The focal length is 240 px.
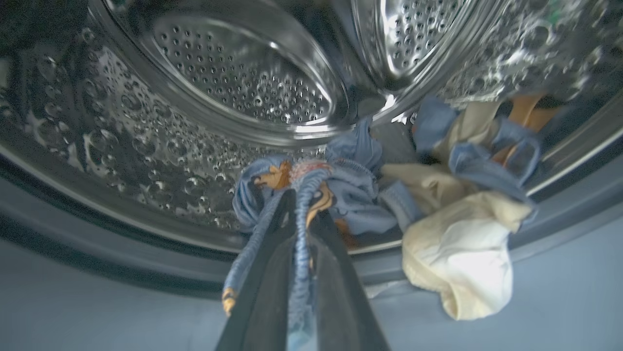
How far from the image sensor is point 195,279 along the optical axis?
0.539 ft

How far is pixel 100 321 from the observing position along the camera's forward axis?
0.12m

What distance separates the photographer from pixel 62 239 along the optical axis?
11.9 cm

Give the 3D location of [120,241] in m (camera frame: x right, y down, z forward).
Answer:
(-0.114, 0.043, 0.141)

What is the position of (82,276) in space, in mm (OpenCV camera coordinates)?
(-123, 58, 125)

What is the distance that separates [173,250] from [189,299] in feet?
0.11

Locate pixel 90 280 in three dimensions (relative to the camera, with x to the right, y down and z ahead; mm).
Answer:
(-121, 61, 127)

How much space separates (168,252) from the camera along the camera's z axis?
15.9 centimetres

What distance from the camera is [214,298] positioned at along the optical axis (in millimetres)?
166

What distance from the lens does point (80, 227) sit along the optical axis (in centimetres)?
12.7

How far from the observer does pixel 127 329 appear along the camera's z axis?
126mm

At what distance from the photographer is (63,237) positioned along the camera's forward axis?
120 millimetres

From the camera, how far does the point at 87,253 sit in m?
0.13
